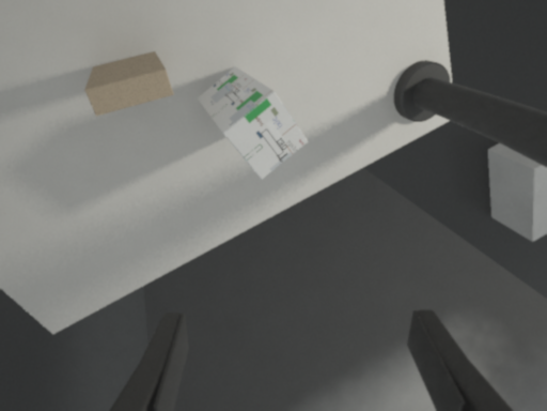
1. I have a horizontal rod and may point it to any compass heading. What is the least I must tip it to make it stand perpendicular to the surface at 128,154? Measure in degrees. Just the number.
90
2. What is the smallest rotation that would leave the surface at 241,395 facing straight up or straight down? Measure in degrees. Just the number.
90
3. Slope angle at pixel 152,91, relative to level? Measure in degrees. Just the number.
0
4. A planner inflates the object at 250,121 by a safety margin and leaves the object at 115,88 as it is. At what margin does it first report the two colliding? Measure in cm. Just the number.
5.3
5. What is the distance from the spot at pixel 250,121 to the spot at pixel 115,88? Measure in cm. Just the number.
12.4
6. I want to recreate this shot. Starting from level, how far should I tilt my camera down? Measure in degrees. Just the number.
56
